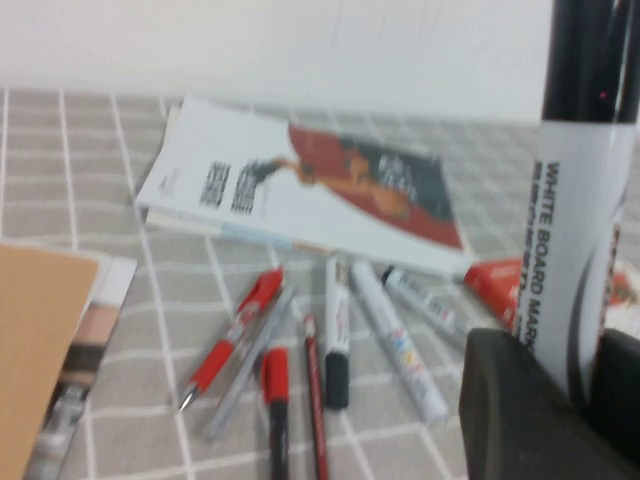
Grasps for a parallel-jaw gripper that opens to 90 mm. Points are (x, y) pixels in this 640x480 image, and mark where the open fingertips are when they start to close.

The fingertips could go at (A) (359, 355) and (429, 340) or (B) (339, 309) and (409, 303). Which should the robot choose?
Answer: A

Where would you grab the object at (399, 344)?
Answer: [[368, 337], [411, 334]]

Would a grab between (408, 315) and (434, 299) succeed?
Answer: Yes

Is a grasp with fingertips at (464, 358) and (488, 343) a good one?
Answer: No

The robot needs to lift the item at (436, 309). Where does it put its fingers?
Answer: [[408, 320], [443, 302]]

